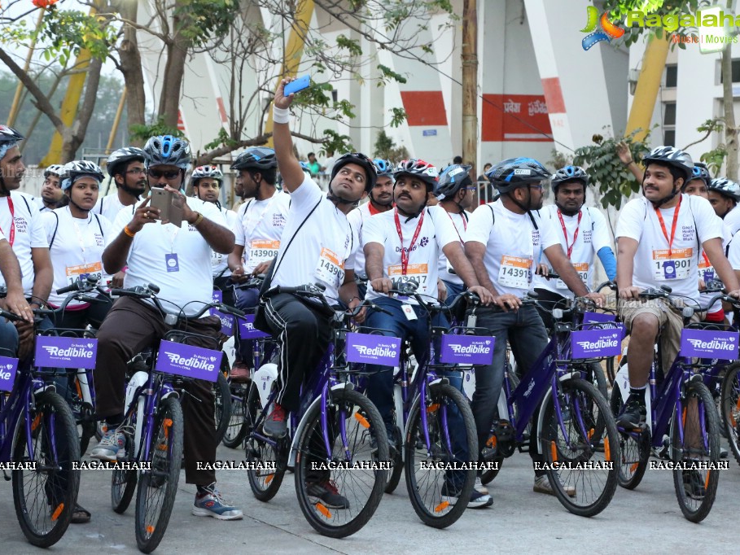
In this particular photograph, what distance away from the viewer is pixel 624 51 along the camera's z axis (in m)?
25.2

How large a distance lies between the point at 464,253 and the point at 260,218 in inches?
112

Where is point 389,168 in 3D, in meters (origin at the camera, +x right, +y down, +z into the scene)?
(0.17, -0.94, 10.03)

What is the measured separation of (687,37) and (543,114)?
51.2ft

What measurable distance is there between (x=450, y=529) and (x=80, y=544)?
2050 millimetres

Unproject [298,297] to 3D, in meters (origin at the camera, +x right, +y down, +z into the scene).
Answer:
(-0.42, 0.12, 6.82)

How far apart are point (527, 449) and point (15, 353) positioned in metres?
3.32

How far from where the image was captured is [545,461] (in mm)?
7245

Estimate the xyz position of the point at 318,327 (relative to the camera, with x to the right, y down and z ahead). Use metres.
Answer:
(-0.30, 0.29, 6.76)

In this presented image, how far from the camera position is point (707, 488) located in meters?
6.76

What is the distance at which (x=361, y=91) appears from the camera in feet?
116

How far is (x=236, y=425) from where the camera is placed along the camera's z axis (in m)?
9.26

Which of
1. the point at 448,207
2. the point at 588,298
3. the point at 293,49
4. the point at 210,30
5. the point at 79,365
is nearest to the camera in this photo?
the point at 79,365

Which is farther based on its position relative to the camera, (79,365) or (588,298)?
(588,298)

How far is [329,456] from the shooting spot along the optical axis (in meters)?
6.44

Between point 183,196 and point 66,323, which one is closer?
point 183,196

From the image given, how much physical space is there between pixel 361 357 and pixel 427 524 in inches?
41.7

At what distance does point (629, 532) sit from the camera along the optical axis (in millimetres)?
6644

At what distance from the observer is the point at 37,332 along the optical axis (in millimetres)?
6280

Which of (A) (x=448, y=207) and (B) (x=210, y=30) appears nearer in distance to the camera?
(A) (x=448, y=207)

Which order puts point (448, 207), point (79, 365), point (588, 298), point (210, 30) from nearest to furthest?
point (79, 365)
point (588, 298)
point (448, 207)
point (210, 30)

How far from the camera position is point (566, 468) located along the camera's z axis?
7.13 meters

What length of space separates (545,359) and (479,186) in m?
15.0
